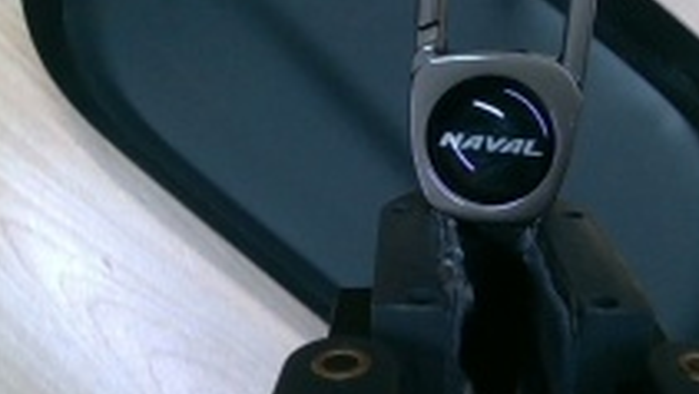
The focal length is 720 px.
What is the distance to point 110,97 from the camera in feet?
0.93

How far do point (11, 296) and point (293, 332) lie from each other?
0.348 feet

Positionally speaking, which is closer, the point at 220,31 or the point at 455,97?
the point at 455,97

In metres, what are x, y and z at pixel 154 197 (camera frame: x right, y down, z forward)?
(-0.072, 0.000, 0.279)

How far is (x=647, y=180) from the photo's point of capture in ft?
0.85

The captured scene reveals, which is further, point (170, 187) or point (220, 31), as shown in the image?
point (220, 31)

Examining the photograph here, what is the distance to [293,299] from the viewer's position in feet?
0.88

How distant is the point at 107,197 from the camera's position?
0.920 feet

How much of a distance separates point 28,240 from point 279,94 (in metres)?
0.11

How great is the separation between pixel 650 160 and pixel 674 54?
0.04 m

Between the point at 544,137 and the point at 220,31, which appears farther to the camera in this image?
the point at 220,31

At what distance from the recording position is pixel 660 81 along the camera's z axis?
0.26 metres

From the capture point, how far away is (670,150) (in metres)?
0.26

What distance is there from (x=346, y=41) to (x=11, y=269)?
151 millimetres

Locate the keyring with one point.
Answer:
(495, 130)

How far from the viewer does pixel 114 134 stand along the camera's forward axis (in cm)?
27.3

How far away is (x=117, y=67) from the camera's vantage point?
284 millimetres

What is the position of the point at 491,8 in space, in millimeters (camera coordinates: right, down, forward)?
(54, -71, 271)
